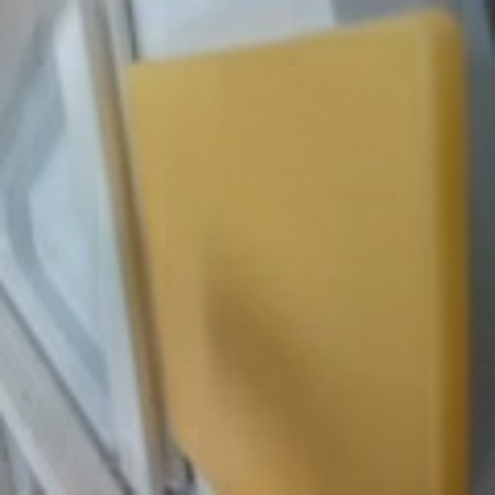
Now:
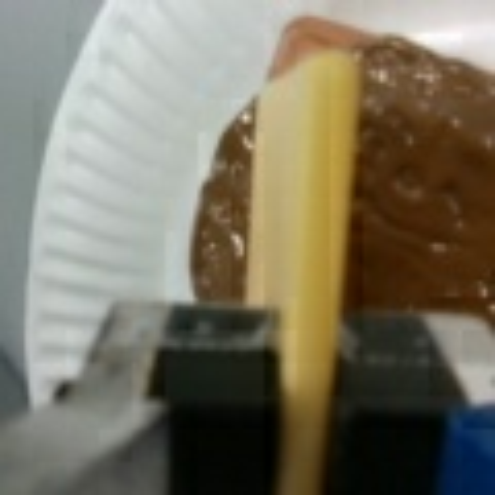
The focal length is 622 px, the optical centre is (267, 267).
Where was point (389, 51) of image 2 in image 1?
out of view
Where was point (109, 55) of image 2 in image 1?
out of view
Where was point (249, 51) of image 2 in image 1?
out of view
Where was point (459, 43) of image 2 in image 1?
out of view
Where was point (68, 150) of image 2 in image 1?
out of view
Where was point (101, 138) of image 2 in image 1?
out of view
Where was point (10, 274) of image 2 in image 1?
out of view
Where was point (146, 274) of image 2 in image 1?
out of view
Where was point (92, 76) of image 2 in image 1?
out of view
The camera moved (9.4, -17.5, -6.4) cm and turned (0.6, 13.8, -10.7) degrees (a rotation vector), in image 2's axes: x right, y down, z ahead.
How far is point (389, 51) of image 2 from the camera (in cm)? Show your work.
In image 1: out of view, so can't triangulate
Depth by eye ≈ 10.3 cm
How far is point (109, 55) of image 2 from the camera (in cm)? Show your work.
In image 1: out of view, so can't triangulate
Depth by eye ≈ 14.7 cm
